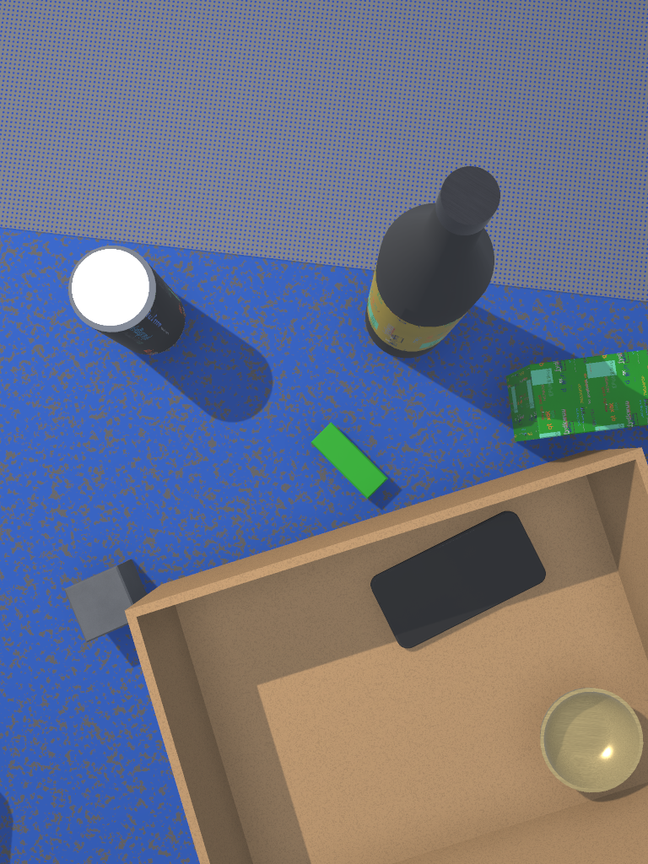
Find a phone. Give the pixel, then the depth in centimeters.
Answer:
(457,579), 64.7 centimeters

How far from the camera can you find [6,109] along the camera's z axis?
64.54 inches

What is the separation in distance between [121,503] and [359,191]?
1164 mm

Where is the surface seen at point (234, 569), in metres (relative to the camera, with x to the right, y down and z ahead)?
(-0.071, 0.110, 0.589)

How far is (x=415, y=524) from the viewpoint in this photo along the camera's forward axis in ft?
1.774

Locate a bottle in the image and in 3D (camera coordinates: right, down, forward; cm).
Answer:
[433,266], at (6.5, -9.9, 43.8)

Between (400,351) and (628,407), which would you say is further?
(400,351)

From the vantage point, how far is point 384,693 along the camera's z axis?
65.1cm

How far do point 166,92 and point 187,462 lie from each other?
4.176 feet

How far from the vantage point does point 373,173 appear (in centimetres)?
162.7

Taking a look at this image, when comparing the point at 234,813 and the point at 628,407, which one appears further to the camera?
the point at 234,813

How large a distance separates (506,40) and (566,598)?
1.434 metres

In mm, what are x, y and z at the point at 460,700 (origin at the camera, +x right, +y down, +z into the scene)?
(121, 238, 650)

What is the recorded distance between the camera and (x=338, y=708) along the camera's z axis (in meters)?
0.650

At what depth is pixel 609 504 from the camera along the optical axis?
0.623m

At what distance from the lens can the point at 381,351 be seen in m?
0.667

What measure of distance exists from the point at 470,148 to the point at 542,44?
0.289 m

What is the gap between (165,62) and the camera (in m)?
1.642
